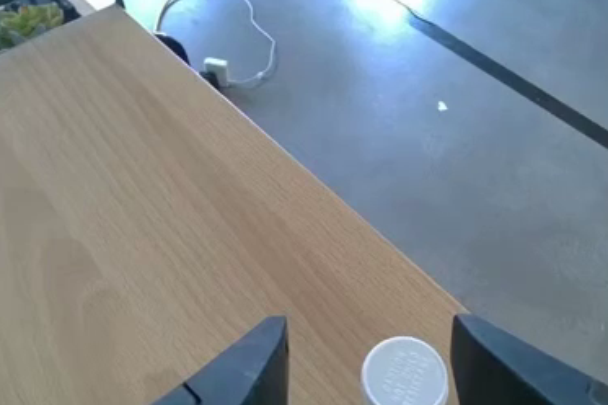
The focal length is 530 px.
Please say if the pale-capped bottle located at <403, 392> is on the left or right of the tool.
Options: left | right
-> right
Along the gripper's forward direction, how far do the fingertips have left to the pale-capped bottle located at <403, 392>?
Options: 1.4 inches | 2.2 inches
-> 1.4 inches
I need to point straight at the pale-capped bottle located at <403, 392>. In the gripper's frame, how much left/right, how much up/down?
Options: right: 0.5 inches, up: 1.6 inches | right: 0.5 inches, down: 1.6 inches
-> right: 0.5 inches, down: 1.6 inches
